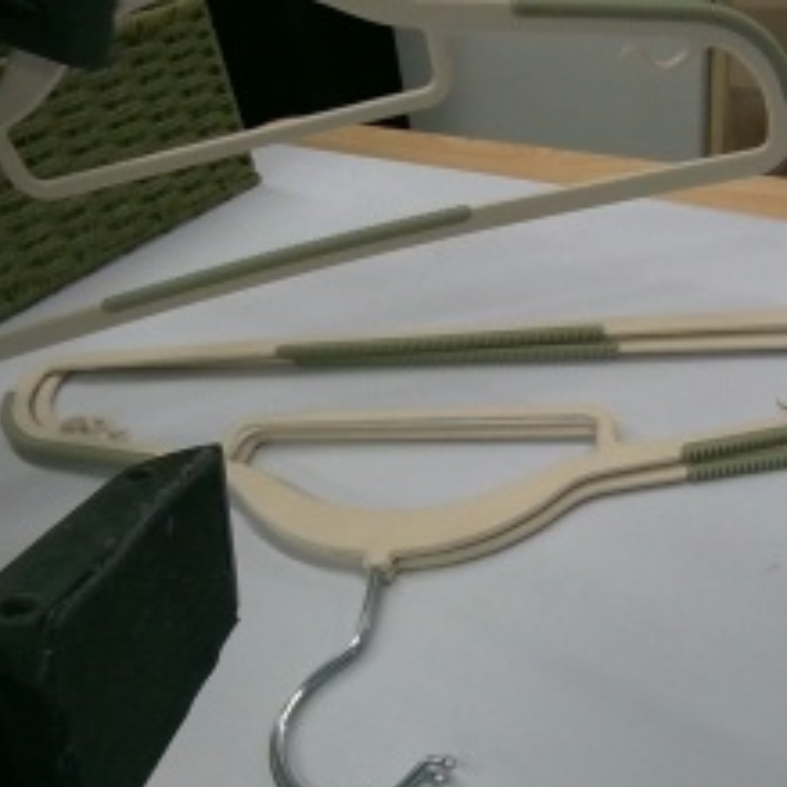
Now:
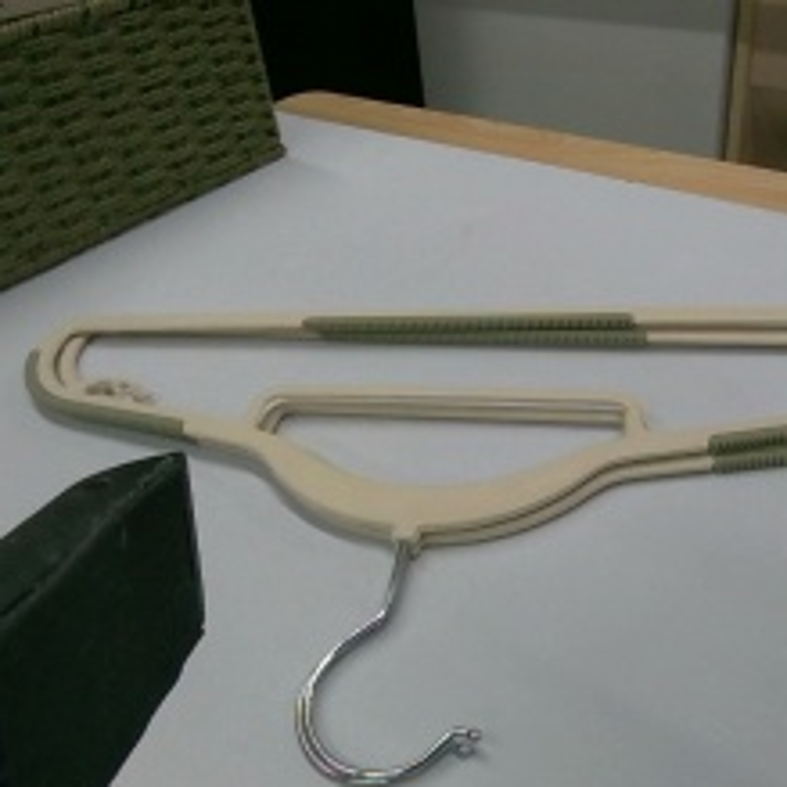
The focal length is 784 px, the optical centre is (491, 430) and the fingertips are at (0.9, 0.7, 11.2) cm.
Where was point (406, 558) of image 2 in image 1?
[379, 584]
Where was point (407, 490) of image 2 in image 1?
[380, 515]
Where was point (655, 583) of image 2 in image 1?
[630, 597]
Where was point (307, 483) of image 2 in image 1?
[279, 512]
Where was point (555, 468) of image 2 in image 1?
[527, 486]
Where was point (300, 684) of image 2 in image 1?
[274, 719]
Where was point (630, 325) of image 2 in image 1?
[601, 336]
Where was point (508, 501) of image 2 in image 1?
[481, 521]
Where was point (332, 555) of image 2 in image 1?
[305, 584]
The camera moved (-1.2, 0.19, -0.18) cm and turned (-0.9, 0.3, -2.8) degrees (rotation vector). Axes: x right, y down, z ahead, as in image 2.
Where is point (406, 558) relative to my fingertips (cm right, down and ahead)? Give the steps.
Match in image 1: (379, 584)
Lens distortion: small
With the camera's turn undone = (379, 584) rotated by (0.9, -0.3, 2.8) degrees = (368, 566)
Parallax in x = 368 − 406 = -38 px
Pixels from centre = 368 − 491 = -123 px
Depth = (focal length × move right − pixels from centre × move ahead) / parallax = (784 × (-1.2) − (-123) × (-0.18)) / (-38) = (-940.8 − 22.14) / (-38) = -962.94 / (-38) = 25.3 cm
Right of the camera = (x − centre x) × depth / focal length = (406 − 491) × 25.3 / 784 = -2.7 cm
Down from the camera = (y − centre y) × depth / focal length = (558 − 430) × 25.3 / 784 = 4.1 cm
From the fingertips = (right, down, depth) − fingertips = (-2.7, 4.1, 25.3) − (0.9, 0.7, 11.2) = (-3.6, 3.4, 14.1) cm
Between the fingers? no
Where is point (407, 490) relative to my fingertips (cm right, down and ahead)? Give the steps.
Match in image 1: (380, 515)
Lens distortion: small
With the camera's turn undone = (380, 515) rotated by (0.9, -0.3, 2.8) degrees = (372, 497)
Parallax in x = 372 − 407 = -35 px
Pixels from centre = 372 − 491 = -119 px
Depth = (focal length × move right − pixels from centre × move ahead) / parallax = (784 × (-1.2) − (-119) × (-0.18)) / (-35) = (-940.8 − 21.42) / (-35) = -962.22 / (-35) = 27.5 cm
Right of the camera = (x − centre x) × depth / focal length = (407 − 491) × 27.5 / 784 = -2.9 cm
Down from the camera = (y − centre y) × depth / focal length = (490 − 430) × 27.5 / 784 = 2.1 cm
From the fingertips = (right, down, depth) − fingertips = (-2.9, 2.1, 27.5) − (0.9, 0.7, 11.2) = (-3.8, 1.4, 16.3) cm
Between the fingers? no
